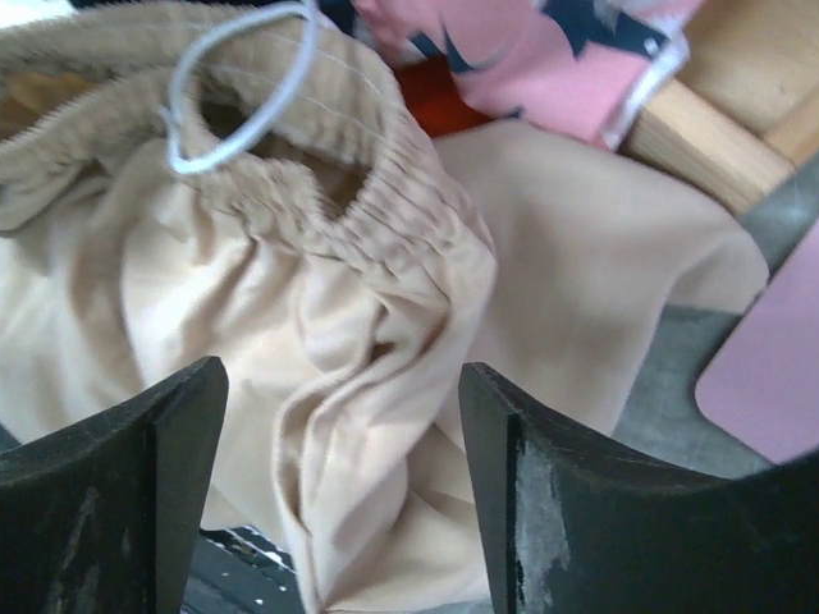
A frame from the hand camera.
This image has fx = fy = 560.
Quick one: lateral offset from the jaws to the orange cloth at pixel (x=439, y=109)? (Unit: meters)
Right: 0.042 meters
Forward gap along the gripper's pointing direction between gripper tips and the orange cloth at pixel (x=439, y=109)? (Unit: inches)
6.7 inches
